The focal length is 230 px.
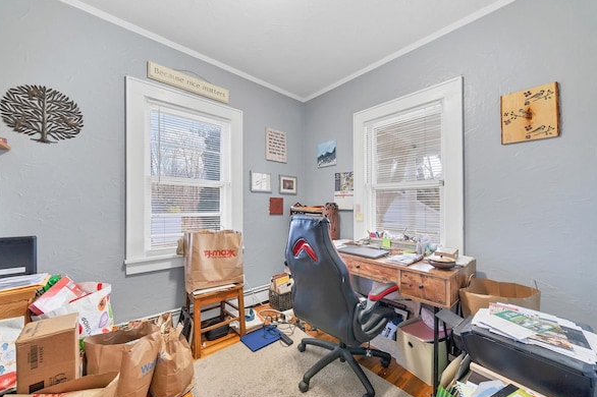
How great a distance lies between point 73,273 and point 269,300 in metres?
1.82

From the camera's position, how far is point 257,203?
9.28 ft

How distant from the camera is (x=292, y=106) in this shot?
3201mm

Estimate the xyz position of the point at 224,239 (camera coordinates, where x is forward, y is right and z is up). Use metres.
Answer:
(2.13, -0.67, -0.38)

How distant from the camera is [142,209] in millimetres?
2071

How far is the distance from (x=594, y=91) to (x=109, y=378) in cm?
316

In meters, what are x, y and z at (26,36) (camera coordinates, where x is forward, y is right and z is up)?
(1.66, -1.86, 1.12)

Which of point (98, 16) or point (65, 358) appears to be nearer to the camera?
point (65, 358)

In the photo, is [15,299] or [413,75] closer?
[15,299]

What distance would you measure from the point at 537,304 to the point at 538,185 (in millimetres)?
788

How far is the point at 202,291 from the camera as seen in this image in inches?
78.1

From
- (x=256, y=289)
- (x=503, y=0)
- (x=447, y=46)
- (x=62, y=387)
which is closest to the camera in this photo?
(x=62, y=387)

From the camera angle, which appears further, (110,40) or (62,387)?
(110,40)

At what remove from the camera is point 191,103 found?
7.67 ft

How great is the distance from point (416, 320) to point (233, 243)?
1.67 m

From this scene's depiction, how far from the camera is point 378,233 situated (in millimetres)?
2414

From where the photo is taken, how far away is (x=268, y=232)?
9.57 ft

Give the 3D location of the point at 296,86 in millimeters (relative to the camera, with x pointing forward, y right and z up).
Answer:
(2969, -11, 1431)

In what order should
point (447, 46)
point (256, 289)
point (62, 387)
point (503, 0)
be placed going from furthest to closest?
point (256, 289) → point (447, 46) → point (503, 0) → point (62, 387)

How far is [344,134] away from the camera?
278cm

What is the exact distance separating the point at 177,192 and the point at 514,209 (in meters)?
2.87

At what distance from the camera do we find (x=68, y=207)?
5.85ft

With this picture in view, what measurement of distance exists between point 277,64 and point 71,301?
8.59 ft
